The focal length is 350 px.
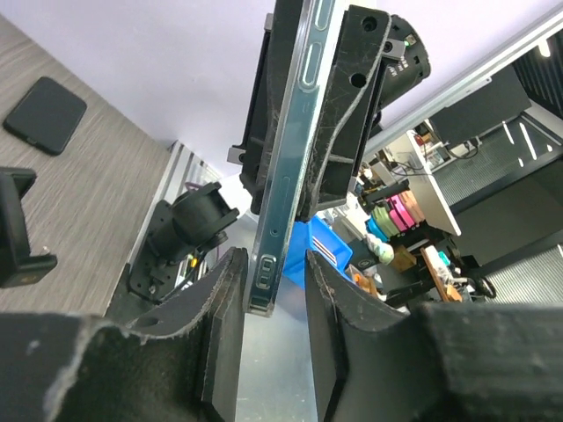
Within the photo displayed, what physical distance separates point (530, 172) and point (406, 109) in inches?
163.90

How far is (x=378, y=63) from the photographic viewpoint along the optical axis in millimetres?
187

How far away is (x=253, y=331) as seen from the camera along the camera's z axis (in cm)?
63.7

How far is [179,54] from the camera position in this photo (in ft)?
2.14

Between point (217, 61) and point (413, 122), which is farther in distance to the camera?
point (413, 122)

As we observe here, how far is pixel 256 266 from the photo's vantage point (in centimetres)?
12.2

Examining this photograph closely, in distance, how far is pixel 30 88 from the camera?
52.1 cm

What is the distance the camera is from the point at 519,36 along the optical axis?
0.65m

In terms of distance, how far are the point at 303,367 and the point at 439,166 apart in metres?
4.72

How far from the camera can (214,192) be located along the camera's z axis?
490mm

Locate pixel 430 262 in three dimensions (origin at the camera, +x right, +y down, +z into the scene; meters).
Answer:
(1.293, 0.432, 3.000)

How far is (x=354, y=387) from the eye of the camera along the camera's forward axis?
0.06 meters

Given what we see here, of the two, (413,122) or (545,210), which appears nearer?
(413,122)

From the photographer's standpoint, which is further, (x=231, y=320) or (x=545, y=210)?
(x=545, y=210)

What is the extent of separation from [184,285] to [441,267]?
2.91 m

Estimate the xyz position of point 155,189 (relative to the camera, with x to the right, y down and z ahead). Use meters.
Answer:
(-0.233, -0.043, 0.633)

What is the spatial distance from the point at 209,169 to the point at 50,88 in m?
0.36
